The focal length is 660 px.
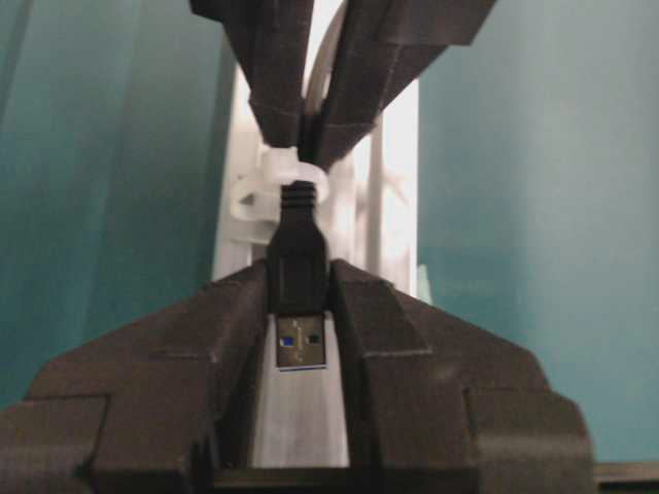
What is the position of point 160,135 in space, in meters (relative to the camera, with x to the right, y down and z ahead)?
(-0.055, -0.038, 0.231)

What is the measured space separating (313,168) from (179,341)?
0.263ft

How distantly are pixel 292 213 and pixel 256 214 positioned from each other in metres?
0.022

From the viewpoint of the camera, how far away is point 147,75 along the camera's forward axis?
0.238 metres

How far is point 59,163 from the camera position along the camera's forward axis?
0.227m

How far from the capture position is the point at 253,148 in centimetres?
19.7

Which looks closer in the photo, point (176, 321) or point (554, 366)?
point (176, 321)

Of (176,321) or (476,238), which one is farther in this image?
(476,238)

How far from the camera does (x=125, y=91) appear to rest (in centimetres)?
23.6

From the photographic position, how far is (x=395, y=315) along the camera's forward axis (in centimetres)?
10.9

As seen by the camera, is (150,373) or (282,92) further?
(282,92)

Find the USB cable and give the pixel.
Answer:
(299,257)

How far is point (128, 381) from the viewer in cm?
8.3

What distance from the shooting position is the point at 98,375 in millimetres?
85

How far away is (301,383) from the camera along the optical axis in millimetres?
185

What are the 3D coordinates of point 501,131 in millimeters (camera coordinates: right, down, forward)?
(66, -40, 233)

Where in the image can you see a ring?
(275, 170)

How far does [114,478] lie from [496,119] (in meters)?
0.199

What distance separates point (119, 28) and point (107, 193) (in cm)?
6.7
